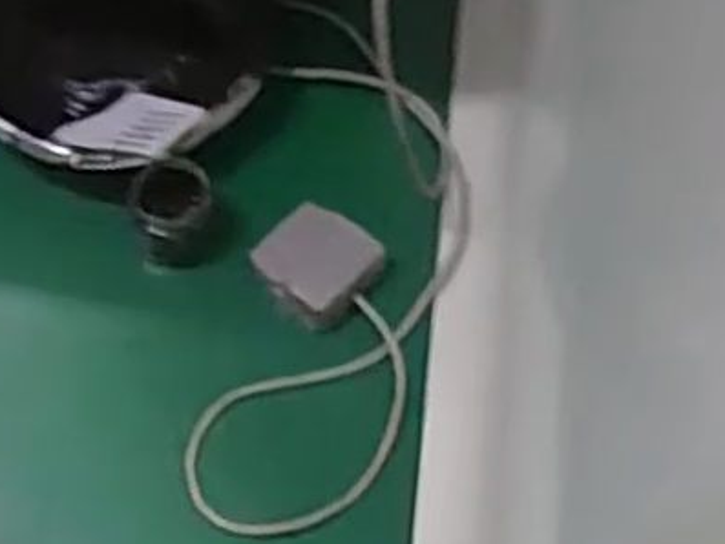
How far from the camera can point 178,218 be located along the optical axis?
96.1 centimetres

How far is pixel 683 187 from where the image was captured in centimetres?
95.6

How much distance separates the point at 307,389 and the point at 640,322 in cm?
25.0

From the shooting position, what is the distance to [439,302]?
0.964 m

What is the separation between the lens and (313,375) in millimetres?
946

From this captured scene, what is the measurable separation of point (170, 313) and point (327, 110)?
221mm

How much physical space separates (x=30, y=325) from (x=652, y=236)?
47.7 centimetres

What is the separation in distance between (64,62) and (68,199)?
139mm

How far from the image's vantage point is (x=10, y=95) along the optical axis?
103.9 cm

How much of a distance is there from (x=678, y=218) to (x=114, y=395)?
1.455 ft

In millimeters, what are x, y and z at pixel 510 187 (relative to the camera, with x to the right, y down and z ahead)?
(115, -66, 992)

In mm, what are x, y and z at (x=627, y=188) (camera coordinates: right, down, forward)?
(201, -63, 968)

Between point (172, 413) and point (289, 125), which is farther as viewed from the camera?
point (289, 125)

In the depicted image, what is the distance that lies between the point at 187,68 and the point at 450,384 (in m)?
0.350

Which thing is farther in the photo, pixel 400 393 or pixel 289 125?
pixel 289 125

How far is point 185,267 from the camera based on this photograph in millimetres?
970

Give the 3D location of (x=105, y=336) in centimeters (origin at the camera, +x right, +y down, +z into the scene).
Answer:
(-19.7, 5.0, 95.8)

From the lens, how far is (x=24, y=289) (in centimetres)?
96.7

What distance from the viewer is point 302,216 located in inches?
38.59

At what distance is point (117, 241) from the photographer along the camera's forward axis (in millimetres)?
973

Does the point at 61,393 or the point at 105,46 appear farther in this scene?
the point at 105,46
